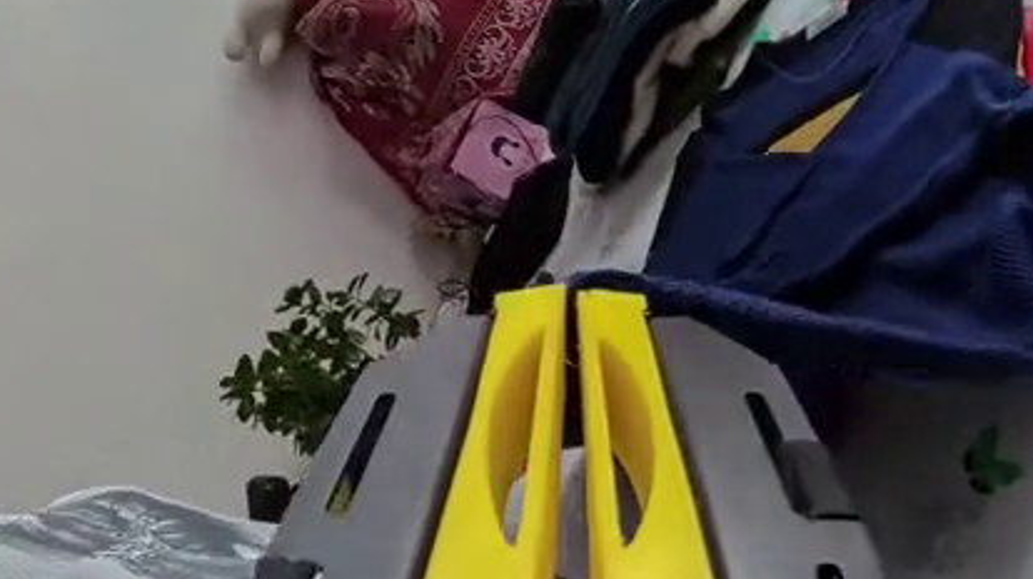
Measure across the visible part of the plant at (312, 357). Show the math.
True size ~ 40.5 cm
Edges: (253, 425), (377, 285)
Size in pixels = sqrt((377 - 253)**2 + (425 - 285)**2) = 187 px
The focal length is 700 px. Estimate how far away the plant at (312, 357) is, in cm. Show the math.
Distance from the camera = focal length * true size / size in pixels = 700 * 40.5 / 187 = 151.6 cm
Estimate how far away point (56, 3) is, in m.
1.751
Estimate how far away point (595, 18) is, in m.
0.927
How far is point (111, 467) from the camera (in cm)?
163.7
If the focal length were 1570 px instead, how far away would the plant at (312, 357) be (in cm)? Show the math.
Distance from the camera = focal length * true size / size in pixels = 1570 * 40.5 / 187 = 340.0 cm
